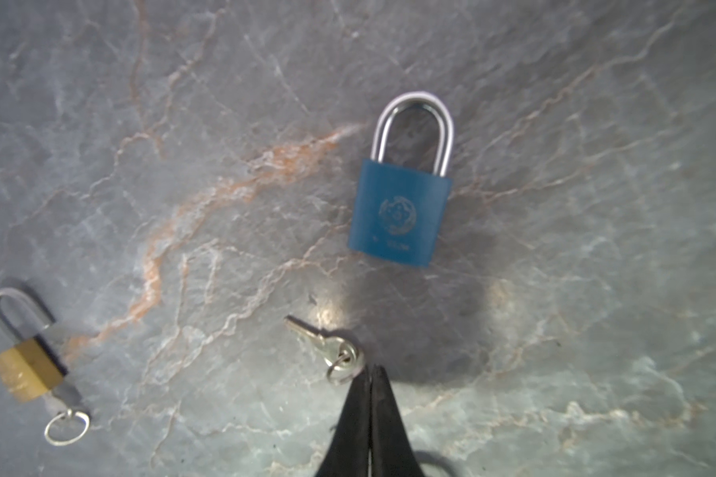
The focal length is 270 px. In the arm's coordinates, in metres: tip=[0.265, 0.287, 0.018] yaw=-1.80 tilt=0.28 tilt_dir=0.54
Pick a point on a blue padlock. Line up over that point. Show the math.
Blue padlock: at (403, 196)
Spot straight below the gripper: (368, 373)
Error right in the picture ≈ 0.011 m
Error up in the picture ≈ 0.062 m
Picture right, in the arm's axes = (cos(yaw), sin(yaw)) = (cos(-1.80), sin(-1.80)) = (-0.227, -0.974)
Picture up, in the arm's axes = (-sin(yaw), cos(yaw)) = (0.974, -0.227)
Move = error right · picture right + error up · picture up = 0.011 · (-0.227, -0.974) + 0.062 · (0.974, -0.227) = (0.058, -0.025) m
New position = tip + move = (0.265, 0.287) + (0.058, -0.025) = (0.323, 0.262) m
Length of the move = √(0.058² + (-0.025)²) = 0.063 m
Lined up before the move (within 0.02 m)? 0.063 ≥ 0.02, so no
